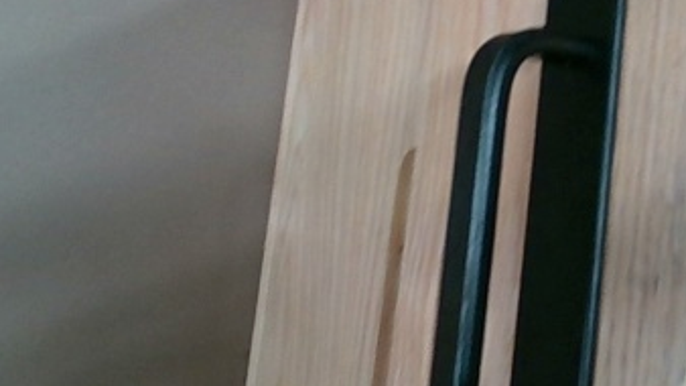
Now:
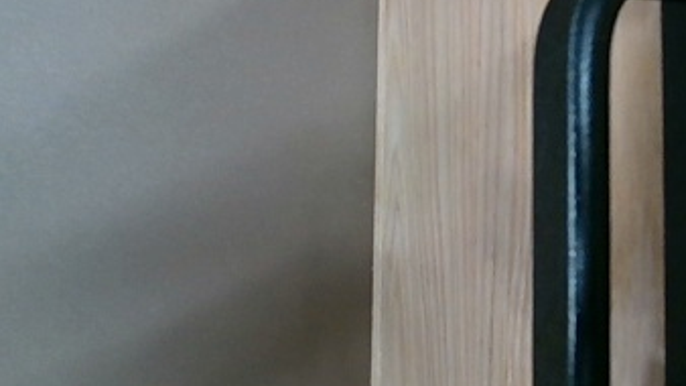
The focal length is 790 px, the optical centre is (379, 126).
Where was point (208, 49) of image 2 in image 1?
[138, 42]
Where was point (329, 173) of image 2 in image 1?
[232, 162]
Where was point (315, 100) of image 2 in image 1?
[227, 98]
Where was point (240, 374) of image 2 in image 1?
[134, 331]
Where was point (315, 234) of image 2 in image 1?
[214, 214]
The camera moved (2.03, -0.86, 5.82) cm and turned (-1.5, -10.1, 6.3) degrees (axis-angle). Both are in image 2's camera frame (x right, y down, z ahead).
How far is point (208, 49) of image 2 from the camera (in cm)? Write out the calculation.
In image 1: (138, 42)
Lens distortion: small
With the camera's turn undone = (138, 42) rotated by (1.5, 10.1, -6.3) degrees = (275, 43)
Shift in x = 275 - 208 = 67 px
Pixels from centre = 275 - 379 = -104 px
Depth = (focal length · move right - pixels from centre · move ahead) / shift = (790 · 2.03 - (-104) · 5.82) / 67 = (1603.7 - (-605.28)) / 67 = 2208.98 / 67 = 33.0 cm
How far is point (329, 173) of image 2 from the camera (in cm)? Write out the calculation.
In image 1: (232, 162)
Lens distortion: small
With the camera's turn undone = (232, 162) rotated by (1.5, 10.1, -6.3) degrees = (376, 149)
Shift in x = 376 - 329 = 47 px
Pixels from centre = 376 - 379 = -3 px
Depth = (focal length · move right - pixels from centre · move ahead) / shift = (790 · 2.03 - (-3) · 5.82) / 47 = (1603.7 - (-17.46)) / 47 = 1621.16 / 47 = 34.5 cm
